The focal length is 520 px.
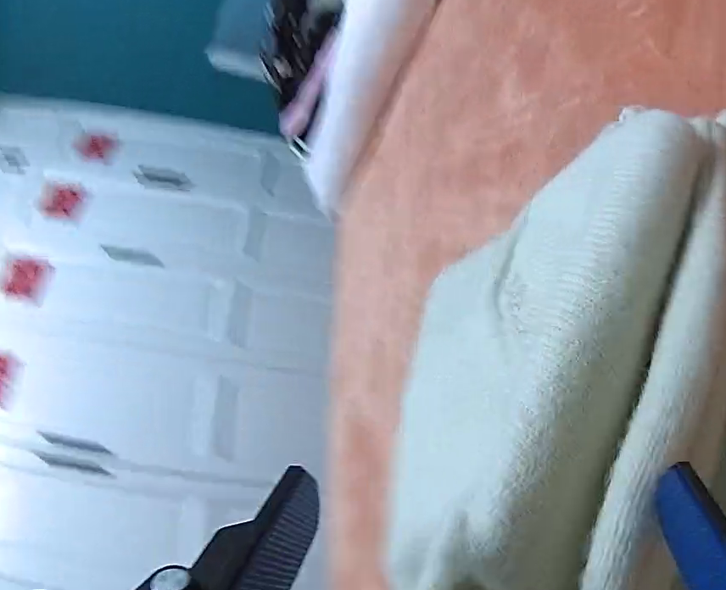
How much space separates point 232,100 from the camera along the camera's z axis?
229.1cm

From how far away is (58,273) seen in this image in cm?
172.8

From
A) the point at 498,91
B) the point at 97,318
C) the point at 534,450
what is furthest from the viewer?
the point at 97,318

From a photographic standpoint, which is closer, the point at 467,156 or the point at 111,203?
the point at 467,156

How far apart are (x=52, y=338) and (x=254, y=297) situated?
2.495ft

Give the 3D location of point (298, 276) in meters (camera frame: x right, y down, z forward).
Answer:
(-0.250, -0.071, 2.015)

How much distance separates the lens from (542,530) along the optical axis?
0.12 metres

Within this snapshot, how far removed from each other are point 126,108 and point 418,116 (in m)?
2.08

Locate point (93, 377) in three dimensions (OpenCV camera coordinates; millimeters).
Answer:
(-882, 237, 1527)

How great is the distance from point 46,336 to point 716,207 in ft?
6.14

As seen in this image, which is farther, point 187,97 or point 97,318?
point 187,97

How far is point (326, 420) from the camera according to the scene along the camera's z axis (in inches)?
65.26

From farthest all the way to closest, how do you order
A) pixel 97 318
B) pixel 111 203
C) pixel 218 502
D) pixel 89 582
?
pixel 111 203 > pixel 97 318 > pixel 218 502 > pixel 89 582

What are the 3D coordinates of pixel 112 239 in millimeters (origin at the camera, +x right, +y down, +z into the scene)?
(-991, -227, 1890)

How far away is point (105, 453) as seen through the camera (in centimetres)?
138.9

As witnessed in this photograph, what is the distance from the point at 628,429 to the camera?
0.13 meters

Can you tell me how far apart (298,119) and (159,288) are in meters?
0.88

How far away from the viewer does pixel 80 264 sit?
5.837 feet

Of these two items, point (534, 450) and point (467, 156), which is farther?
point (467, 156)

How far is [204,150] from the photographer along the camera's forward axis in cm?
235.1

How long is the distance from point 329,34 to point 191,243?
1.00 meters

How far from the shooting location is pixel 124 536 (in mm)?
1257

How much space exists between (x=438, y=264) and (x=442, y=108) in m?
0.26
